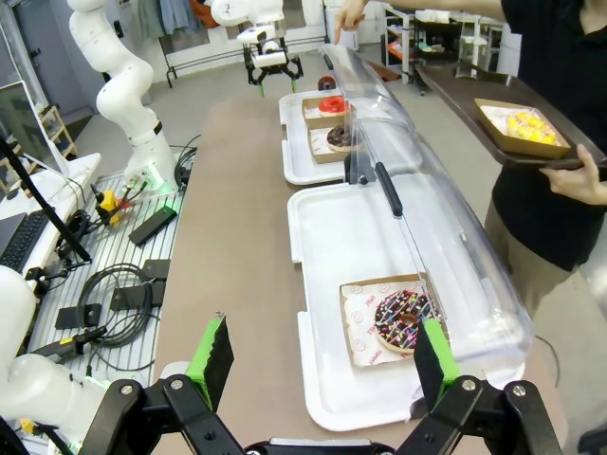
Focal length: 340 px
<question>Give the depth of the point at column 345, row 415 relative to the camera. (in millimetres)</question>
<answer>Estimated at 397 mm.</answer>
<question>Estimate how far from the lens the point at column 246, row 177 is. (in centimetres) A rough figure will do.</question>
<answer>Somewhere near 78 cm.</answer>
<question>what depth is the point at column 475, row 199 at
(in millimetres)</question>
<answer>1928 mm from the camera.</answer>
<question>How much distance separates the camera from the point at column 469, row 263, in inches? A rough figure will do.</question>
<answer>Close to 15 in.</answer>
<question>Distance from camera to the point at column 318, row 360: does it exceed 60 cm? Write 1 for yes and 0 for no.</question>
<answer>0</answer>
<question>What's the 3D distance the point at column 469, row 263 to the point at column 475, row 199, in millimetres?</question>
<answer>My estimate is 1776 mm.</answer>
